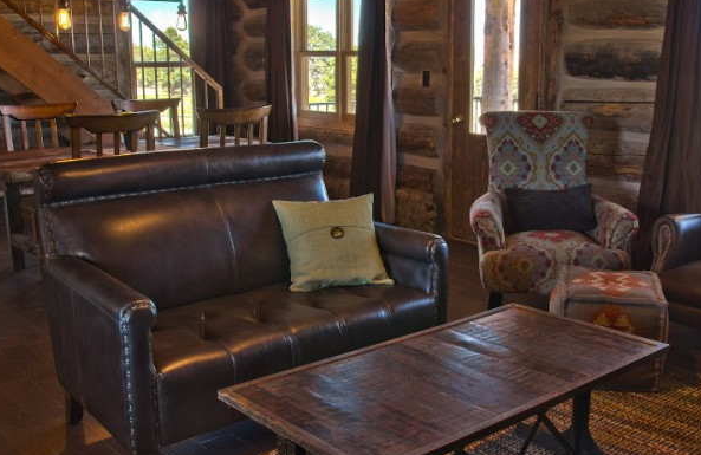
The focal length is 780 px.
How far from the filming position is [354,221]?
3.34 meters

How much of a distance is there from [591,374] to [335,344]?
997mm

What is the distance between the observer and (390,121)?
20.0 feet

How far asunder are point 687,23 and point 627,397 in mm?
2181

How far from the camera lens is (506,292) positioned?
13.0 ft

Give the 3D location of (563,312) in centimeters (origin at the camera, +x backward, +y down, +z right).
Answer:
(-320, 35, 88)

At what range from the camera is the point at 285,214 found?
335 centimetres

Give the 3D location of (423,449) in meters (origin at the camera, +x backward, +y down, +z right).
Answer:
(-1.77, 0.50, 0.17)

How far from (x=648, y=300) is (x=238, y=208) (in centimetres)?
173

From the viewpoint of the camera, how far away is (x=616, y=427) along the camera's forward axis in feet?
9.43

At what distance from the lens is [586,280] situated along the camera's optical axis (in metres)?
3.31

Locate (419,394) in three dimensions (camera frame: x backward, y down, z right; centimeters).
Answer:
(-207, 44, 18)

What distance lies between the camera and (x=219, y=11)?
305 inches

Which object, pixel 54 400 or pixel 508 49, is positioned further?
pixel 508 49

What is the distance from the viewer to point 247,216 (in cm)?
332

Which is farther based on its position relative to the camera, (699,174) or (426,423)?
(699,174)

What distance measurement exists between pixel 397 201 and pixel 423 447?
4572mm

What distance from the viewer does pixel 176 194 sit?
3.20 meters

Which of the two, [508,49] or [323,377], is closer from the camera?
[323,377]

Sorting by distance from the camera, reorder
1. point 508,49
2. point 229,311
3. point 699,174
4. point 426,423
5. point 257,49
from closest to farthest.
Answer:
point 426,423
point 229,311
point 699,174
point 508,49
point 257,49

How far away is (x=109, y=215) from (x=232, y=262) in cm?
52

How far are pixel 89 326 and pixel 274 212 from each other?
1.03 meters

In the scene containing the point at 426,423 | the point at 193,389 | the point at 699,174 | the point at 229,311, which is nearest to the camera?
the point at 426,423
